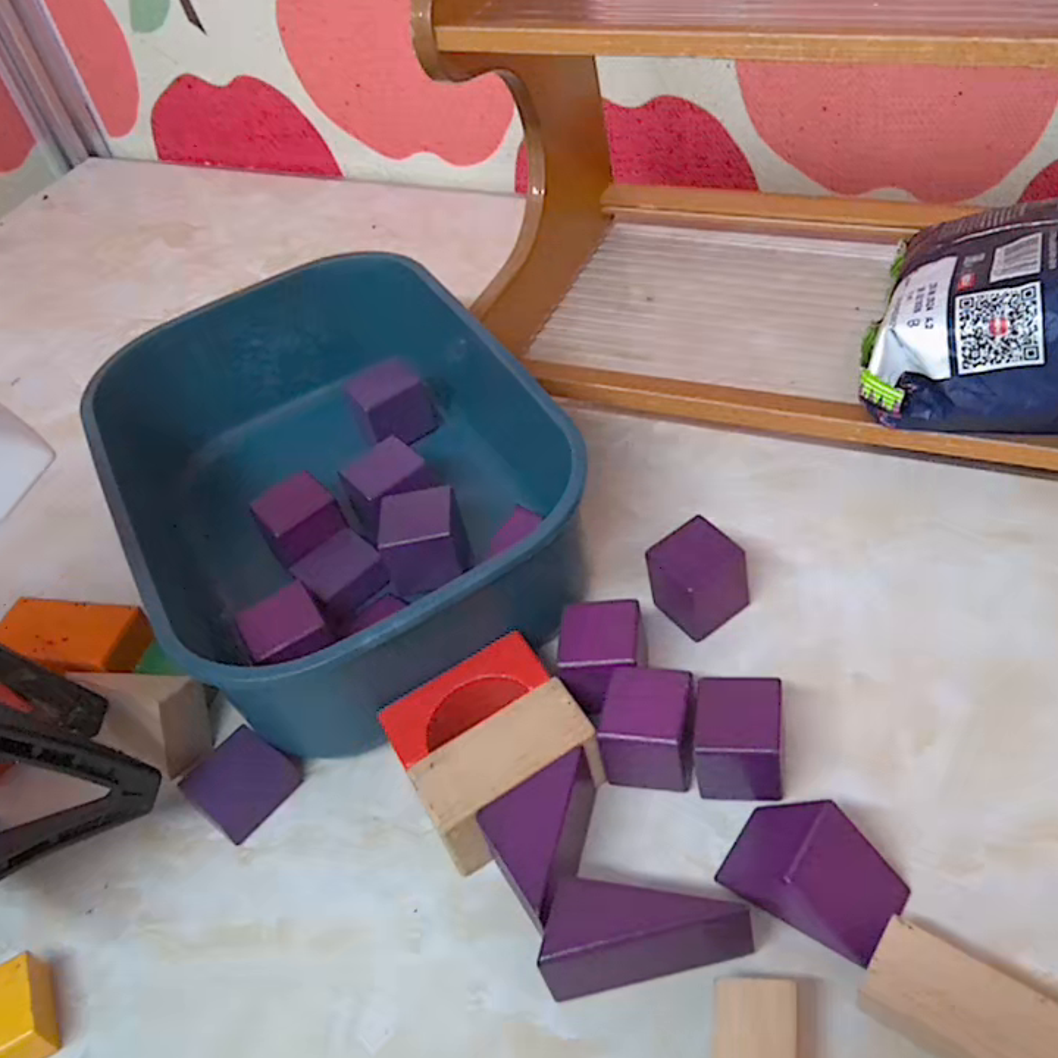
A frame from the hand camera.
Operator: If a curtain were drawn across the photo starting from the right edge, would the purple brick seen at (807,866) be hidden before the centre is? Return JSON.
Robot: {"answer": "yes"}
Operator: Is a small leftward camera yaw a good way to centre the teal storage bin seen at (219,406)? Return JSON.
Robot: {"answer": "yes"}
